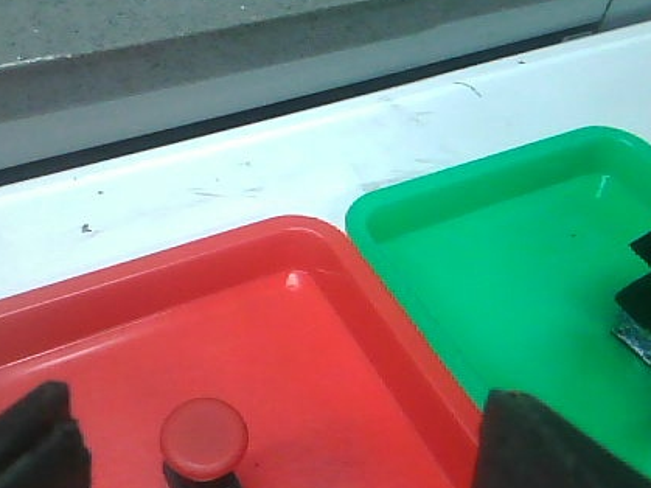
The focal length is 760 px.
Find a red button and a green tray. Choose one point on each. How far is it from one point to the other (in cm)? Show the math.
Red button: pixel (202, 435), depth: about 32.6 cm
Green tray: pixel (502, 252), depth: about 52.4 cm
Gap in the image plane: about 20.0 cm
Depth gap = 52.4 - 32.6 = 19.8 cm
Distance = sqrt(gap in the image plane^2 + depth gap^2) = sqrt(20.0^2 + 19.8^2) = 28.1 cm
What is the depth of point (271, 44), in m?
0.542
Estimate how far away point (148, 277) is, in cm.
44.8
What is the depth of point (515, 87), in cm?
66.4
